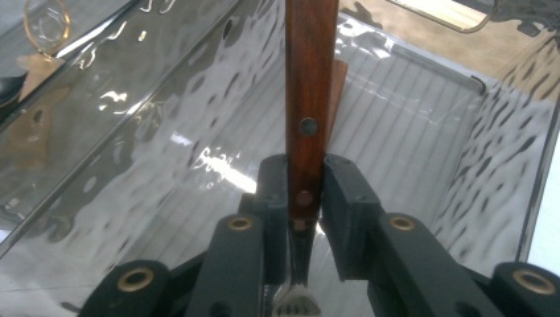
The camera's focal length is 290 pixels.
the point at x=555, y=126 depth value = 11.9 cm
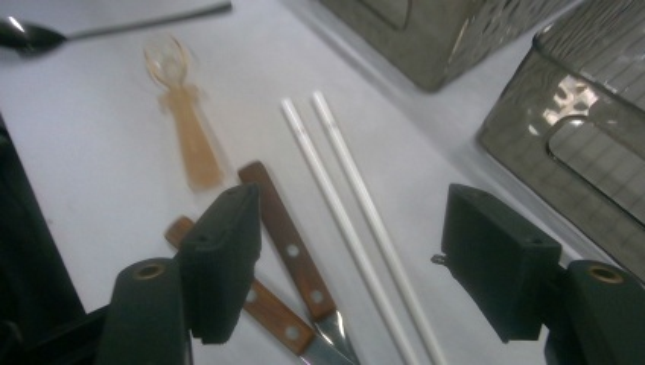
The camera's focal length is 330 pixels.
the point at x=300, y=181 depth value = 20.4 cm
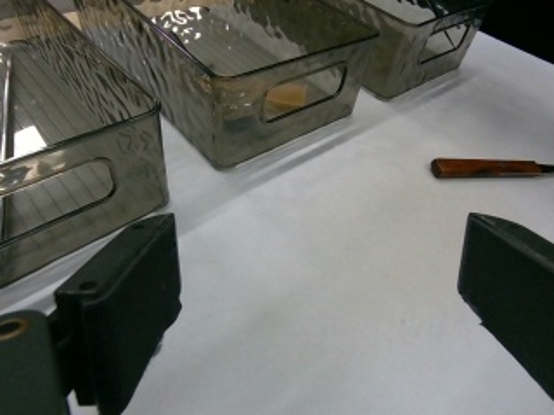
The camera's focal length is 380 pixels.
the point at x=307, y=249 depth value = 24.1 cm
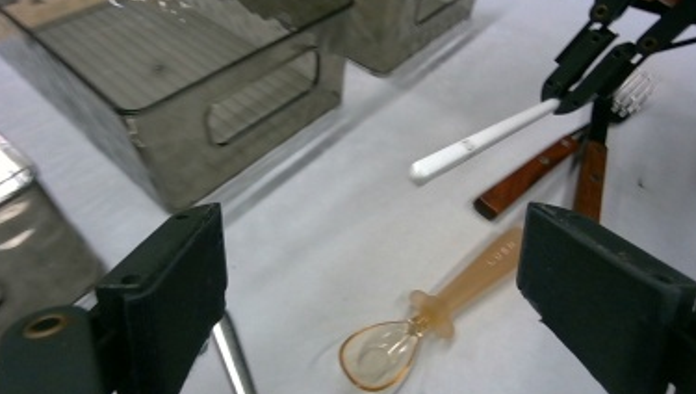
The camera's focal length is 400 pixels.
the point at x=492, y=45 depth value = 36.5 cm
